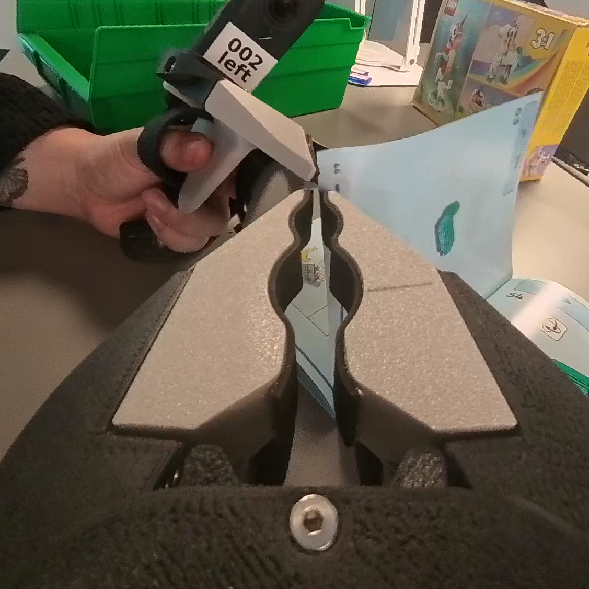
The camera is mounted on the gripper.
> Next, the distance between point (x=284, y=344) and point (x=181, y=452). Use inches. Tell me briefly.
As the crow flies, point (x=284, y=344) to point (x=181, y=452) is 1.0in.
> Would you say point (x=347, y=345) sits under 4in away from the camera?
yep
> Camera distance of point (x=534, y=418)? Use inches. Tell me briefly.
From the lens, point (x=534, y=418) is about 2.6in away.
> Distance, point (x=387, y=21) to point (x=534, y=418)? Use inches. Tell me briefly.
distance from point (x=387, y=21) to point (x=534, y=418) is roughly 122.8in
